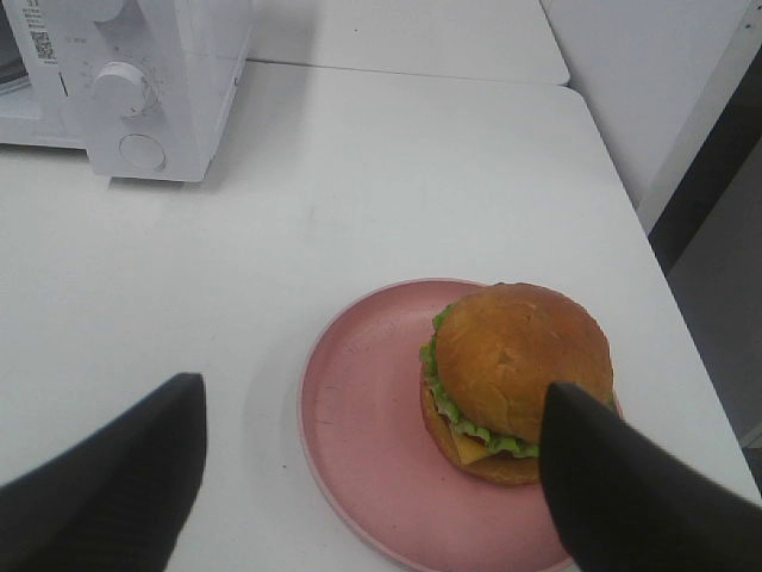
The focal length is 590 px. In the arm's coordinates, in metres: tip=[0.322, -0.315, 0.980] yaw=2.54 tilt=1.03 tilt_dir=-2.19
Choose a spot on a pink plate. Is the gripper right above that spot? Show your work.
Pink plate: at (381, 442)
Spot straight below the gripper: below the image
Gap right in the image ≈ 0.009 m
Gap up in the image ≈ 0.093 m
Image right, in the arm's axes = (cos(yaw), sin(yaw)) = (cos(2.54), sin(2.54)) = (-0.824, 0.566)
Image up, in the arm's axes = (-sin(yaw), cos(yaw)) = (-0.566, -0.824)
Move = gap right × image right + gap up × image up = 0.009 × (-0.824, 0.566) + 0.093 × (-0.566, -0.824) = (-0.060, -0.072) m
Target = tip + move = (0.322, -0.315) + (-0.060, -0.072) = (0.262, -0.387) m
Length of the move = √((-0.060)² + (-0.072)²) = 0.094 m
Lined up (within 0.02 m)? 0.094 ≥ 0.02, so no
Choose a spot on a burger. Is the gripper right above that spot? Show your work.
Burger: at (518, 374)
Spot straight below the gripper: below the image
Gap right in the image ≈ 0.071 m
Gap up in the image ≈ 0.095 m
Image right, in the arm's axes = (cos(yaw), sin(yaw)) = (cos(2.54), sin(2.54)) = (-0.824, 0.566)
Image up, in the arm's axes = (-sin(yaw), cos(yaw)) = (-0.566, -0.824)
Move = gap right × image right + gap up × image up = 0.071 × (-0.824, 0.566) + 0.095 × (-0.566, -0.824) = (-0.112, -0.038) m
Target = tip + move = (0.322, -0.315) + (-0.112, -0.038) = (0.210, -0.353) m
Length of the move = √((-0.112)² + (-0.038)²) = 0.118 m
Lined up (within 0.02 m)? 0.118 ≥ 0.02, so no
